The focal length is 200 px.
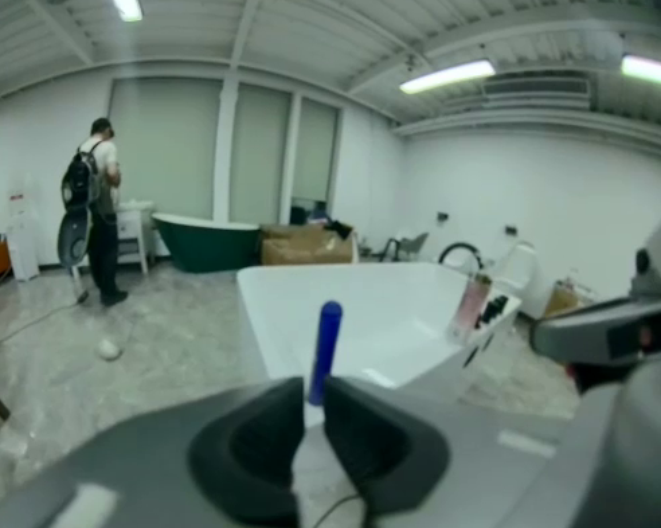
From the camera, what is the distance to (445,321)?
1.355 m

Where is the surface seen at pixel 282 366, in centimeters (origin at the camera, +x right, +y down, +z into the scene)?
(-9.4, 20.7, 37.3)

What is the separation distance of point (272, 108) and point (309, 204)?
165.2cm

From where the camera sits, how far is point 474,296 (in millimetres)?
490

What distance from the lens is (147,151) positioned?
6.084ft

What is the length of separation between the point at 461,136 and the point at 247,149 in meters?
3.470

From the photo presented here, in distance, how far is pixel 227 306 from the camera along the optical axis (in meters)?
1.546

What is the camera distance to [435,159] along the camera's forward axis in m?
3.360

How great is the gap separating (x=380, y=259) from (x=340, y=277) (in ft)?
4.777

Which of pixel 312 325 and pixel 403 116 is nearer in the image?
pixel 312 325

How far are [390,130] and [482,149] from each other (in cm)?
174.5

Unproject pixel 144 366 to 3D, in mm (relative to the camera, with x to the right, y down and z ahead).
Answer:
(-1015, 556, 767)

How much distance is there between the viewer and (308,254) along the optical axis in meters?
1.776

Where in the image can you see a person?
(96,208)

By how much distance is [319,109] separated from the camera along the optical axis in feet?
9.770

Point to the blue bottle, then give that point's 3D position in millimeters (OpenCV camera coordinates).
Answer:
[324,349], at (-7, 115, 256)

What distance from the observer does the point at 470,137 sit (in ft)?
9.104

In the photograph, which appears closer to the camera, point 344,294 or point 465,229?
point 344,294

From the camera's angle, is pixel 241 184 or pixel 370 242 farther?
pixel 370 242
